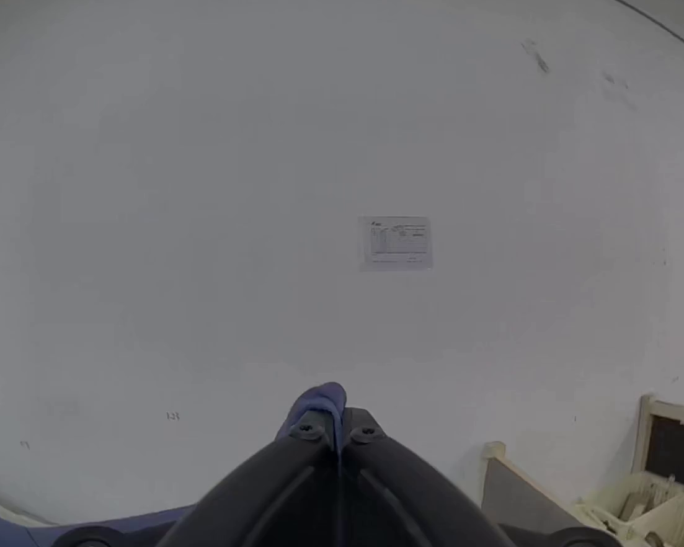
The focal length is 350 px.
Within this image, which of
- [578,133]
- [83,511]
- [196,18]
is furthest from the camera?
[578,133]

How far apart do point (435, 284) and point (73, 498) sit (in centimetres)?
143.2

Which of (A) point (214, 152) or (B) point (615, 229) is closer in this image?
(A) point (214, 152)

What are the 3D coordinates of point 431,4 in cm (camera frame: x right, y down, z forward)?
(36.8, -108.9, 112.9)

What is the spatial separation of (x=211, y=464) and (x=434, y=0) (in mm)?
1867

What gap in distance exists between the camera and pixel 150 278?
944 mm

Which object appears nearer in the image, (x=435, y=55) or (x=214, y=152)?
(x=214, y=152)

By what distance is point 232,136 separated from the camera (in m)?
1.008

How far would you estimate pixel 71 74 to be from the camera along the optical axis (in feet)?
3.204

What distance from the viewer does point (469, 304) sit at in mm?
1027

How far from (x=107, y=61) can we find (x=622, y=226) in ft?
7.017

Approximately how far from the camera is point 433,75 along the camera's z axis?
3.577 feet

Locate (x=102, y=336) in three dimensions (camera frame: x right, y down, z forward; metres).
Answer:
(-0.732, 0.198, 0.909)

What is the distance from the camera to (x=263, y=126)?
101.9cm

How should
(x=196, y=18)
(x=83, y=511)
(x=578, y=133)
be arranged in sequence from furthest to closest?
(x=578, y=133) > (x=196, y=18) > (x=83, y=511)

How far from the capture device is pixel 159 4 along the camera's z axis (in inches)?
40.90

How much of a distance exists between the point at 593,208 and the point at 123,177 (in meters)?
1.673

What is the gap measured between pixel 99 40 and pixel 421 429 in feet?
6.134

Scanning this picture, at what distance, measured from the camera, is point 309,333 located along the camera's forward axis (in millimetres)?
971

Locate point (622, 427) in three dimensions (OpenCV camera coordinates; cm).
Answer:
(114.5, 63.7, 105.4)

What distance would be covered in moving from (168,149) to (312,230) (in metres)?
0.536

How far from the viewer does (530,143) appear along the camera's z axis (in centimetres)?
110.6

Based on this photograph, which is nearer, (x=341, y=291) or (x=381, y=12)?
(x=341, y=291)
